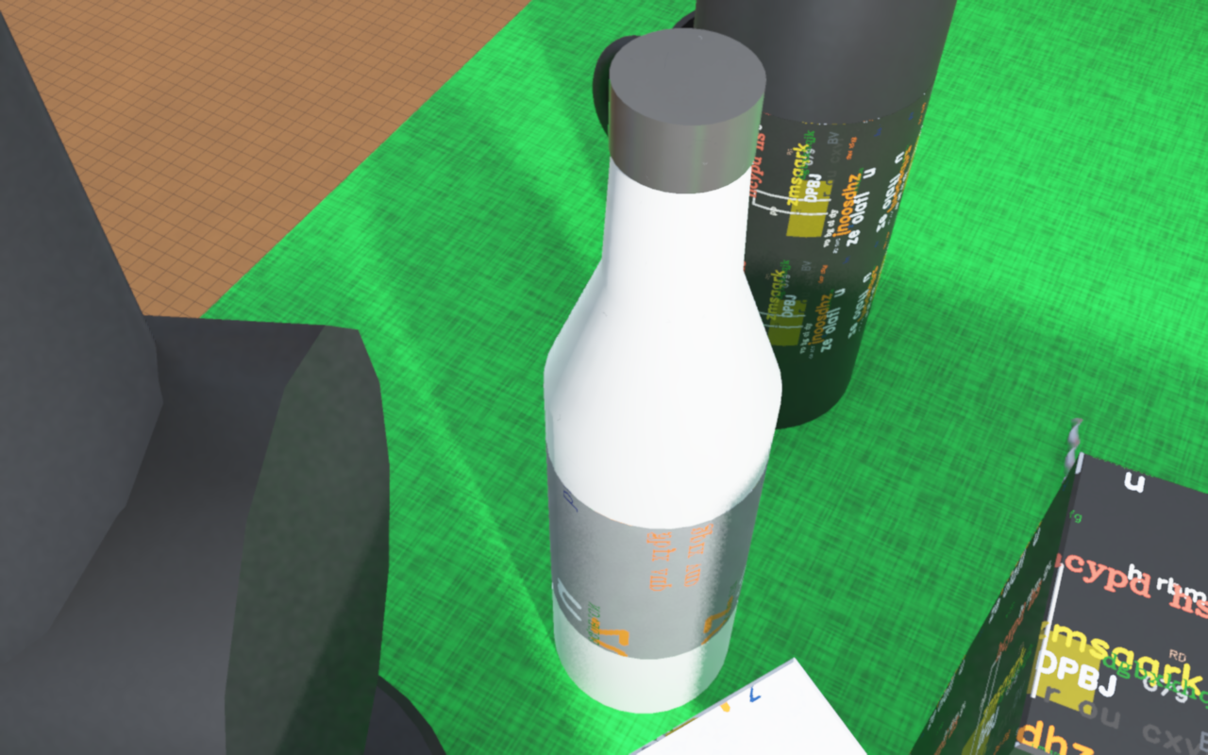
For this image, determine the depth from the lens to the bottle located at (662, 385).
Roughly 26.7 cm

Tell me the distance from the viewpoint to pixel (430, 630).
Roughly 40.6 cm

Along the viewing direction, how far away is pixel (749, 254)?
Roughly 39.1 cm

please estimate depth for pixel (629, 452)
Roughly 27.9 cm

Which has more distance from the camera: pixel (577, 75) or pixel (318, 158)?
Pixel (318, 158)

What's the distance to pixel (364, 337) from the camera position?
Roughly 48.8 cm

